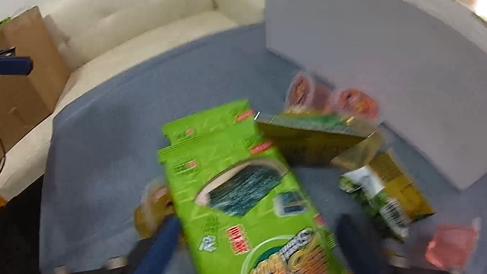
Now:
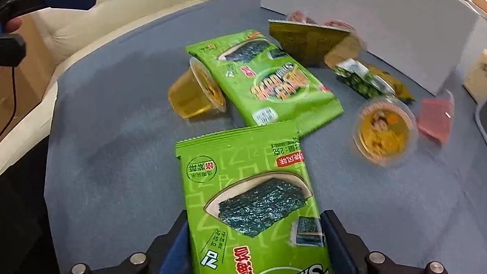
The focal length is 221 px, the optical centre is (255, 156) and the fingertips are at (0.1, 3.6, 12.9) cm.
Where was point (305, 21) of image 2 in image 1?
[311, 99]
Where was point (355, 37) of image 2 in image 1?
[374, 133]
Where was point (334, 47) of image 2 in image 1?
[342, 152]
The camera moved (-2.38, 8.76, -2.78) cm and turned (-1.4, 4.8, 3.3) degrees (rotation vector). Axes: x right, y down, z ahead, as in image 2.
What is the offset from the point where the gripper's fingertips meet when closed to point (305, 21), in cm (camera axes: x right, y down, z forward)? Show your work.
Match in image 1: (311, 99)
Lens distortion: too large to triangulate
Estimated depth ≈ 19.7 cm
Right of the camera ≈ 5.3 cm
Down from the camera ≈ -14.3 cm
From the fingertips = (right, down, depth) − fingertips = (5.3, -14.3, 19.7) − (0.1, 3.6, 12.9) = (5.2, -17.9, 6.8) cm
Between the fingers? no
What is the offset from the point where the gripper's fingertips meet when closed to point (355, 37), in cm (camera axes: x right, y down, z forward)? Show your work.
Match in image 1: (374, 133)
Lens distortion: too large to triangulate
Estimated depth ≈ 16.8 cm
Right of the camera ≈ 9.2 cm
Down from the camera ≈ -11.1 cm
From the fingertips = (right, down, depth) − fingertips = (9.2, -11.1, 16.8) − (0.1, 3.6, 12.9) = (9.1, -14.7, 3.9) cm
Between the fingers? no
